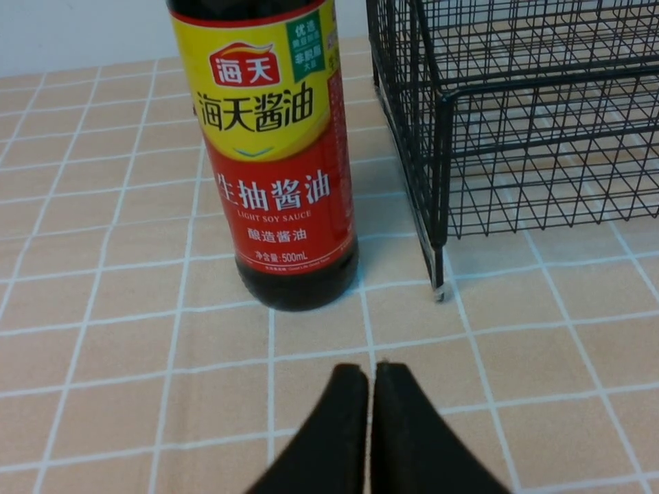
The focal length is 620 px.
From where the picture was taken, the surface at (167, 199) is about 16 inches away.
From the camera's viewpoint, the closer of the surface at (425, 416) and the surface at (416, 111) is the surface at (425, 416).
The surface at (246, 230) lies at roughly 12 inches from the camera.
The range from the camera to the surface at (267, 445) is 11 inches.
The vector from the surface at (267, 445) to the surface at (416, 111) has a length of 7 inches.
